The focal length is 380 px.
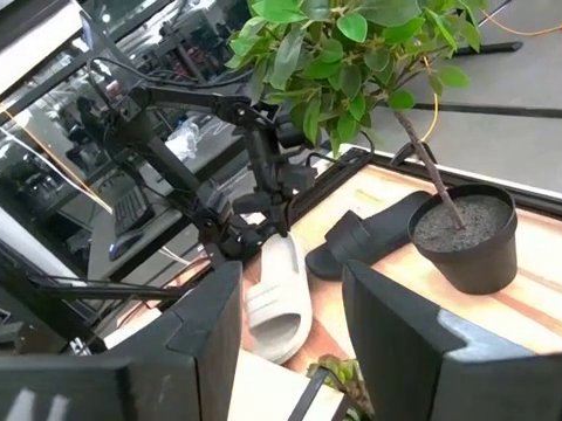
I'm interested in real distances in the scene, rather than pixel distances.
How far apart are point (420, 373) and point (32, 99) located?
420.5cm

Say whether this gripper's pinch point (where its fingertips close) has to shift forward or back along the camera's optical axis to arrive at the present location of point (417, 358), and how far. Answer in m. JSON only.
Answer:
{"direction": "back", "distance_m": 0.043}

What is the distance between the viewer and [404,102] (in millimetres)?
345

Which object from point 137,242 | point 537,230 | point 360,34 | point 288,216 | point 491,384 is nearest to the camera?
point 491,384

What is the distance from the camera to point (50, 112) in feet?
11.367

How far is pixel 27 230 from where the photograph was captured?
3.310 m

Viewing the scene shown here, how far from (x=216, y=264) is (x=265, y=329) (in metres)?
0.268

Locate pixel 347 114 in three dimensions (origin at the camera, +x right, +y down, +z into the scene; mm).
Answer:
(61, -91, 360)

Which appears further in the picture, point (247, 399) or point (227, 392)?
point (247, 399)

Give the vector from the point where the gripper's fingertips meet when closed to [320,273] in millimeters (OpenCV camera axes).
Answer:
(62, 90, 552)

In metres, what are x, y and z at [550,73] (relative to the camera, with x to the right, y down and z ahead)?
(1.819, -0.931, 2.642)

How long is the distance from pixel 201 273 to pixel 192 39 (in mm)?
3516

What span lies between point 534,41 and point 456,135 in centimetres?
119.7

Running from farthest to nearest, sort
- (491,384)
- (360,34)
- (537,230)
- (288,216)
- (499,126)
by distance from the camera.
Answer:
(499,126) → (288,216) → (537,230) → (360,34) → (491,384)

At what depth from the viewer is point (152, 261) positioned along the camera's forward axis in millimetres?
1169

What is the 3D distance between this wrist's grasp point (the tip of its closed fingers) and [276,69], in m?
0.226

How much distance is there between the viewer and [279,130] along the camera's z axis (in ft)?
2.149

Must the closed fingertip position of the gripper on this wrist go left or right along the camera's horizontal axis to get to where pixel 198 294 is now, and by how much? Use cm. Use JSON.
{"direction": "left", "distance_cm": 2.2}

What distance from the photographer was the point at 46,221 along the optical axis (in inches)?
135.95

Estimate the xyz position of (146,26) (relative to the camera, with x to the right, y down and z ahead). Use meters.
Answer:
(-1.305, -1.791, 3.594)

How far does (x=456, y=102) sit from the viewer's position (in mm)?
3036

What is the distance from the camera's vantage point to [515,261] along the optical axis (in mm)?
478

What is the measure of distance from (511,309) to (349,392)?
0.237m

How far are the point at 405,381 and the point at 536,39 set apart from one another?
389.8cm

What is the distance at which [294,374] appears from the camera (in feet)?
1.211

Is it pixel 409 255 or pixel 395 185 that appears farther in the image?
pixel 395 185

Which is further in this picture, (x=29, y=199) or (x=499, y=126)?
(x=29, y=199)
